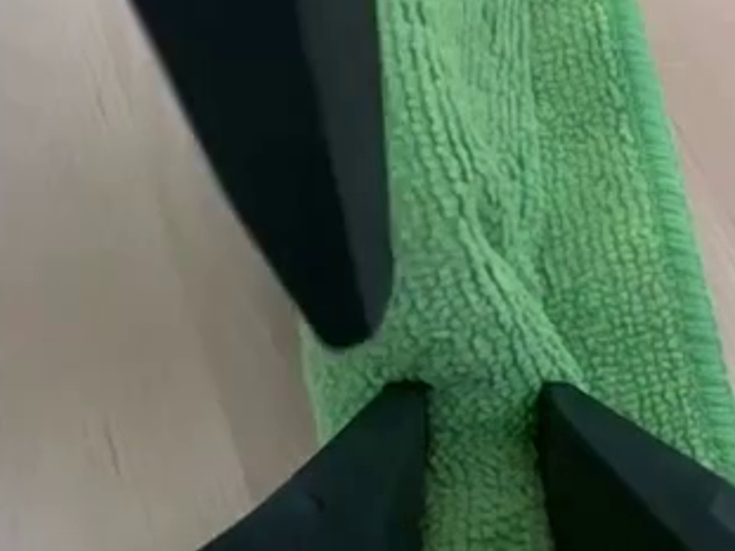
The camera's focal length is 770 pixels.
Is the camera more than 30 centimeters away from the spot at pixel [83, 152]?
No.
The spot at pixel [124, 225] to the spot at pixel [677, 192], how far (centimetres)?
9.1
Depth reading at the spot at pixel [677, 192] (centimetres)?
12.6
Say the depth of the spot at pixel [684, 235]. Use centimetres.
12.4
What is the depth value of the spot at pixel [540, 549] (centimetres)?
10.2
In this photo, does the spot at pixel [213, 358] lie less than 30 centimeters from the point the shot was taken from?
Yes.
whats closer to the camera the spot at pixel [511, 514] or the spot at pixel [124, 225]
spot at pixel [511, 514]
